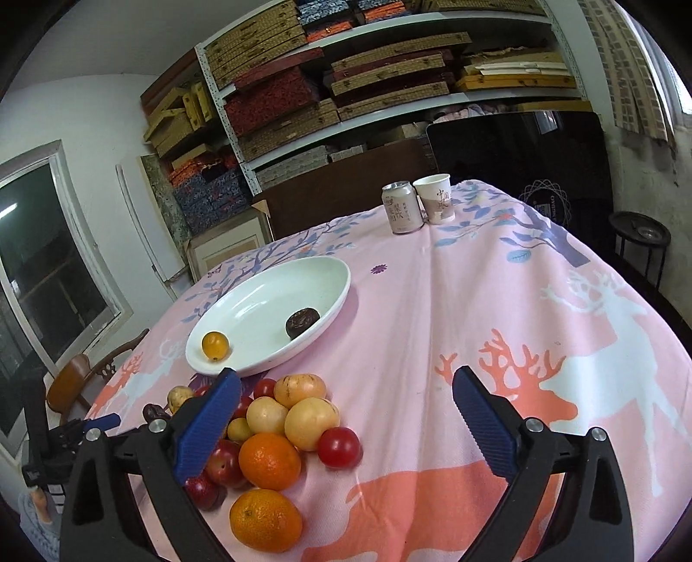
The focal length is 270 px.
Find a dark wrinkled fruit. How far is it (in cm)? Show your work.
Location: (303, 319)
Edge pixels: (286, 331), (316, 310)
Apparent size = sqrt((316 - 286)^2 + (331 - 310)^2) = 37 px
Physical size: about 4.2 cm
Depth = focal length * physical size / apparent size = 270 * 4.2 / 37 = 30.6 cm
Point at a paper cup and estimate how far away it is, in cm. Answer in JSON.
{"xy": [433, 190], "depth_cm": 42.8}
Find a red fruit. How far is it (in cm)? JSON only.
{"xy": [222, 467], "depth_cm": 15.0}
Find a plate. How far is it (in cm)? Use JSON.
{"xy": [253, 313], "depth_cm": 40.4}
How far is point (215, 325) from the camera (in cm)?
39.3
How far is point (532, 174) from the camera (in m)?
0.892
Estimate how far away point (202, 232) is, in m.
1.503
